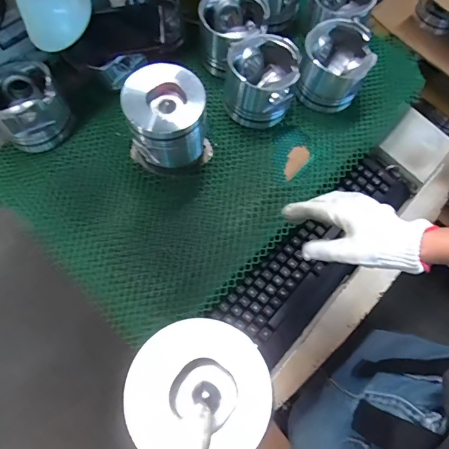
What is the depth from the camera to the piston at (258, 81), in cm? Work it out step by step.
Edges: (262, 34), (262, 129)
Actual size across the view ~ 15.1 cm
Apparent size = 129 - 34 = 95 px
Focal length ~ 410 px
Distance = focal length * actual size / apparent size = 410 * 15.1 / 95 = 65.2 cm
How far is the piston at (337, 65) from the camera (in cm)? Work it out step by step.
Edges: (336, 18), (336, 112)
Actual size across the view ~ 15.3 cm
Apparent size = 112 - 18 = 94 px
Distance = focal length * actual size / apparent size = 410 * 15.3 / 94 = 66.7 cm
